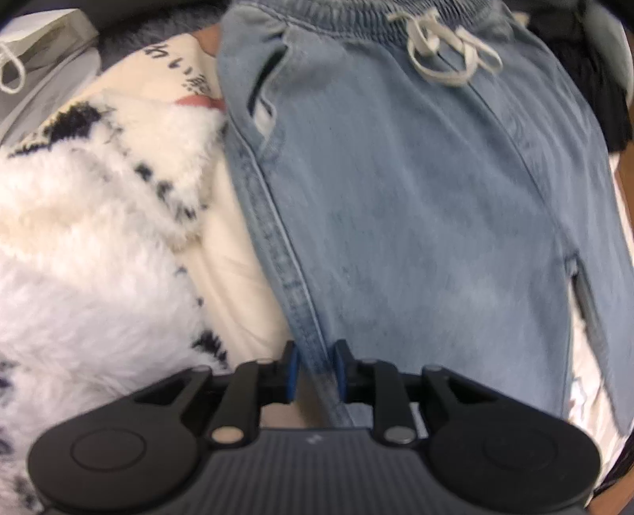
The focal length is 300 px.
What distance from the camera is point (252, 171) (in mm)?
153

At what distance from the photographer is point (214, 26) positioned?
0.17m

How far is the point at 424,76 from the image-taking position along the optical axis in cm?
19.9

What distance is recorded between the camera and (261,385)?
92 millimetres

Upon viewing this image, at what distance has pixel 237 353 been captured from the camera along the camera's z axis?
0.15 metres

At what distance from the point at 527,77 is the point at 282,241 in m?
0.34

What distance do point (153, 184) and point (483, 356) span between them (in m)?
0.25

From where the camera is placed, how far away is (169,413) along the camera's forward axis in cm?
6.3

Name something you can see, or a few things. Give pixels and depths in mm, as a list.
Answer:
- jeans [416, 206]: 187 mm
- knotted cream drawstring [444, 60]: 199 mm
- fluffy white black-flecked blanket [87, 246]: 94 mm

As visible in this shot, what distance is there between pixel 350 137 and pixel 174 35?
0.17 m

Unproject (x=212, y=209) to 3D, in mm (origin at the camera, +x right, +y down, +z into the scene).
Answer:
(-58, -33, 156)

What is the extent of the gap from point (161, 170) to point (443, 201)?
18.7cm

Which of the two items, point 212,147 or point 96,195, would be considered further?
point 212,147

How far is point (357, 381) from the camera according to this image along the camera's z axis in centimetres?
9.9

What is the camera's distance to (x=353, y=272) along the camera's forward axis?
172 mm

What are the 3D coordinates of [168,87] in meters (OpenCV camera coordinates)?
(-0.096, -0.118, 0.147)

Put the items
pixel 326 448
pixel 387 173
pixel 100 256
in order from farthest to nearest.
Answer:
pixel 387 173 > pixel 100 256 > pixel 326 448

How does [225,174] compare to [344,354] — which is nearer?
[344,354]
